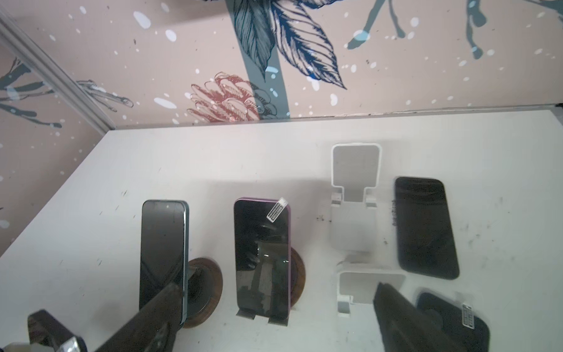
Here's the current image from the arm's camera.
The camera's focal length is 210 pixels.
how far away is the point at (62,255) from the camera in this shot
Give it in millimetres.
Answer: 436
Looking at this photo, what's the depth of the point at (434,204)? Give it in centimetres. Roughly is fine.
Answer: 33
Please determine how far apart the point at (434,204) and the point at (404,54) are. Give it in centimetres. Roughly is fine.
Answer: 27
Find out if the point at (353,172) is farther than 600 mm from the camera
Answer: no
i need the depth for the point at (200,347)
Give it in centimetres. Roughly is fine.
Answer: 30
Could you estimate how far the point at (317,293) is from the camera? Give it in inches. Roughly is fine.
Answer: 12
